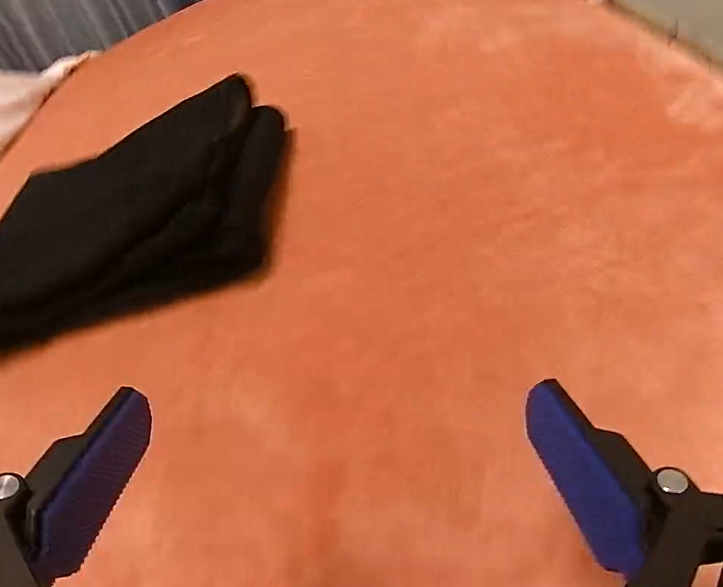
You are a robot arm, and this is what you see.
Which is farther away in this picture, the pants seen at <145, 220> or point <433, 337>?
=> the pants seen at <145, 220>
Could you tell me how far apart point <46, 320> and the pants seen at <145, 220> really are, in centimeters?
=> 11.0 centimeters
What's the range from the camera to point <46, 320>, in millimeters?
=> 262 millimeters
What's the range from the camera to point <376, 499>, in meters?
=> 0.162 meters
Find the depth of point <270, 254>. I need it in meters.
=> 0.270 meters
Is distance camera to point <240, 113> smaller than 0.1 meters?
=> no
